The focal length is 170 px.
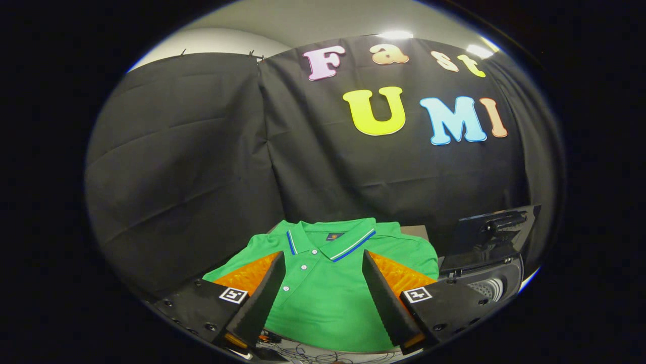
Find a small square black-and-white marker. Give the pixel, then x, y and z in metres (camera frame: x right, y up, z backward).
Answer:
(233, 294), at (-0.050, -0.065, -0.060)

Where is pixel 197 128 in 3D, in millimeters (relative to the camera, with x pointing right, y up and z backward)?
(-540, 290, -480)

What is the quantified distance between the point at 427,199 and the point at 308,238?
742 mm

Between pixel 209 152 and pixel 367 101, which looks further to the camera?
pixel 367 101

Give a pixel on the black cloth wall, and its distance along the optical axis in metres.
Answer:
[202,151], 0.520 metres

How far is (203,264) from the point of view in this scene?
19.37 inches

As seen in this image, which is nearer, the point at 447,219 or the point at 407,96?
the point at 407,96

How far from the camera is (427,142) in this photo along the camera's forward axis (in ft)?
2.366

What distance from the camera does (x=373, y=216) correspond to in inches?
36.32

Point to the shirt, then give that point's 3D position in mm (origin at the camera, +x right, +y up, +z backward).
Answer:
[328,293], at (2, -170, -191)

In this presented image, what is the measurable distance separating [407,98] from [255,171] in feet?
3.051

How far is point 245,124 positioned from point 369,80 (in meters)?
0.734

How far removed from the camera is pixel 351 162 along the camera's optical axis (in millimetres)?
868

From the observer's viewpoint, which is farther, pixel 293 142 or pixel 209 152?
pixel 293 142

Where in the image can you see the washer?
(497, 283)

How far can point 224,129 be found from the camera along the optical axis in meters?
0.606

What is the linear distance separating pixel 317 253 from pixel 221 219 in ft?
1.792

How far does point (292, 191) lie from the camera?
3.026ft

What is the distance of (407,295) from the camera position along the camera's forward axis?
0.202 feet

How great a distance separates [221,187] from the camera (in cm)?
61.1

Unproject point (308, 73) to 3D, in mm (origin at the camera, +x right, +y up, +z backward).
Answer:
(-114, 796, -756)
